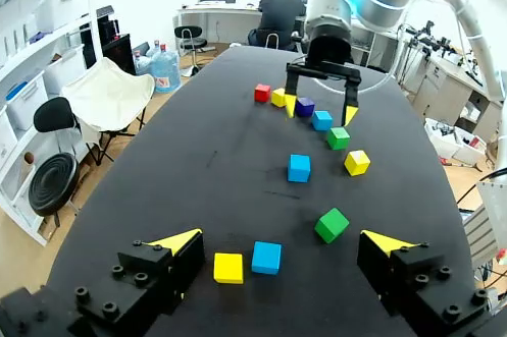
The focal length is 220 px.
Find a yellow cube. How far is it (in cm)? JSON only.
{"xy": [357, 161], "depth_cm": 34.3}
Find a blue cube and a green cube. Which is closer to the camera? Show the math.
Blue cube: at (266, 255), depth: about 22.1 cm
Green cube: at (333, 222), depth: about 26.0 cm
Comparison: 22.1 < 26.0
Answer: blue cube
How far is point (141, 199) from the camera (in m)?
0.273
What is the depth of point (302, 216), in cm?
29.5
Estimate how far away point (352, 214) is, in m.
0.304
